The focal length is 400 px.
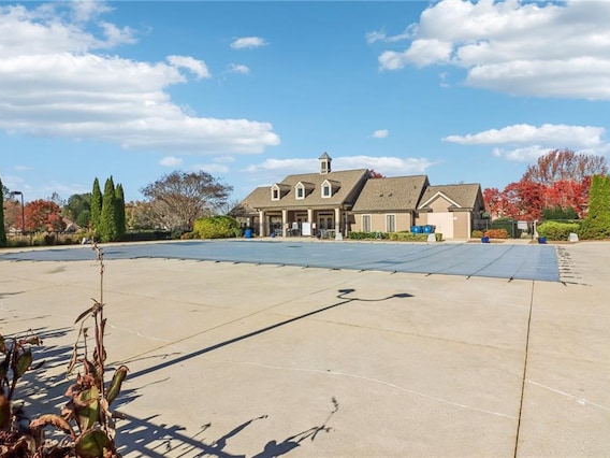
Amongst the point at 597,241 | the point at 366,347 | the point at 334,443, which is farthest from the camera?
the point at 597,241

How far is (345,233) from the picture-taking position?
40.4m

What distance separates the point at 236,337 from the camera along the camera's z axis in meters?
5.82

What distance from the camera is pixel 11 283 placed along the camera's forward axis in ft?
37.8

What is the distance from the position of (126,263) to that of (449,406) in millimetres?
15696

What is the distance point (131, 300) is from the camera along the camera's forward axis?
28.4 feet

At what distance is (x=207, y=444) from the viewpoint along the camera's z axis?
3.03 m

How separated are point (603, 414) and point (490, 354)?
155 cm

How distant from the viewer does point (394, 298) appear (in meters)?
8.65

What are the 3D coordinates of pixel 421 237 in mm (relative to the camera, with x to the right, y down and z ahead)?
(9593, 668, 33490)

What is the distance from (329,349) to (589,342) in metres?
3.57

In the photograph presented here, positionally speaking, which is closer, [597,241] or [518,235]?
[597,241]

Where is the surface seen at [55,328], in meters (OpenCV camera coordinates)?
(-4.08, 1.62, 6.42)

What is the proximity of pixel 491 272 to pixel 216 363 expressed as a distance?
10.6 metres

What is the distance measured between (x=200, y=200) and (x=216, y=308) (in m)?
38.8

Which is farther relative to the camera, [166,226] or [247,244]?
[166,226]

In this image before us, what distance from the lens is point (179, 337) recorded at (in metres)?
5.84

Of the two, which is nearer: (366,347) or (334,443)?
(334,443)

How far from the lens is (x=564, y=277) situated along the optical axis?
11606 mm

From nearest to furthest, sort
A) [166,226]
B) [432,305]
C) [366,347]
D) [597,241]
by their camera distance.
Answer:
[366,347]
[432,305]
[597,241]
[166,226]

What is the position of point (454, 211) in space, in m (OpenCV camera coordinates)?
(13.38, -1.58, 36.40)

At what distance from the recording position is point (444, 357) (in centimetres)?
498

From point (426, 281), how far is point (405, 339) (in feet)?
19.2
